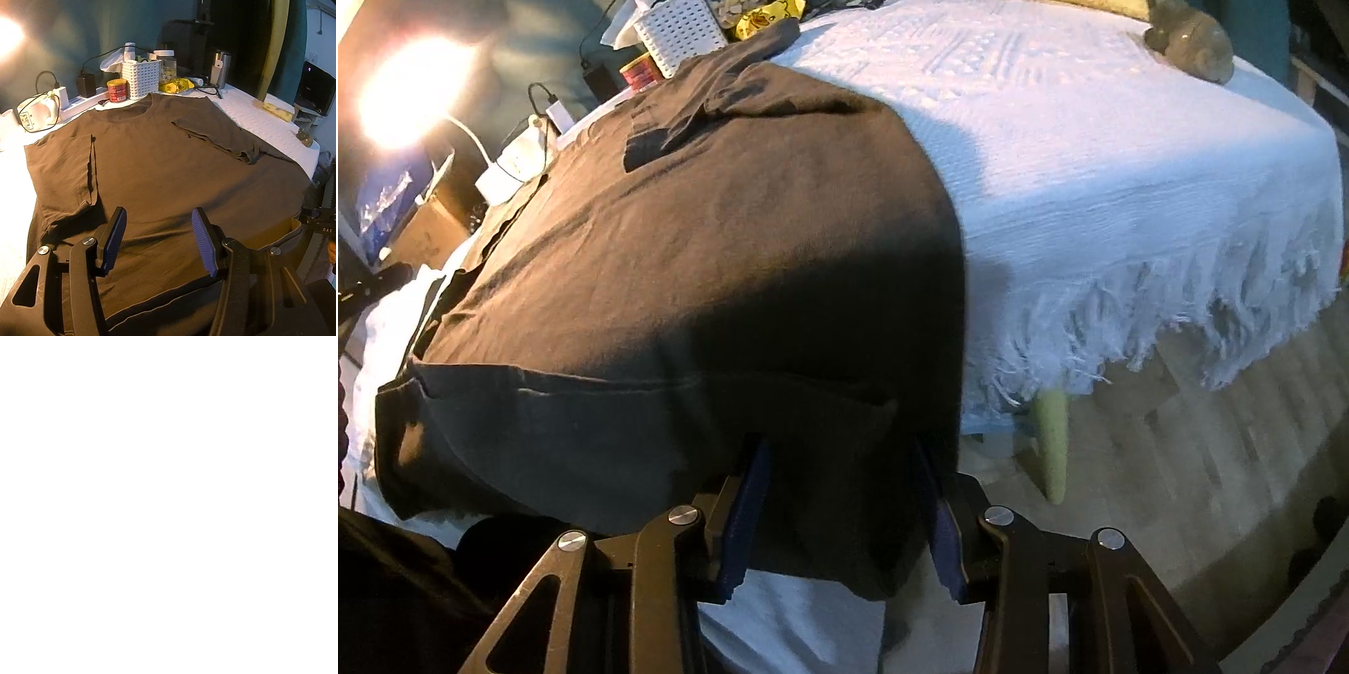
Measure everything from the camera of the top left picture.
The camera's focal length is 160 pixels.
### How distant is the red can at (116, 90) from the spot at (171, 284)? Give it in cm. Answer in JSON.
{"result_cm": 45.3}

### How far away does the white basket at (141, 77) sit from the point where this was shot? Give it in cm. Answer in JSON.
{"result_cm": 39.6}

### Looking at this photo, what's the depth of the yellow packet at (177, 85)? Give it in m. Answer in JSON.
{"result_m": 0.451}

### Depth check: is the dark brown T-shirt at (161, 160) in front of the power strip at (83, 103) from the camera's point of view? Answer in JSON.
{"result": true}

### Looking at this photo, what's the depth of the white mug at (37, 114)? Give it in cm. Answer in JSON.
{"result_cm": 28.7}

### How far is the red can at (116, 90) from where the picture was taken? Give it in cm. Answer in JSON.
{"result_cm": 39.4}

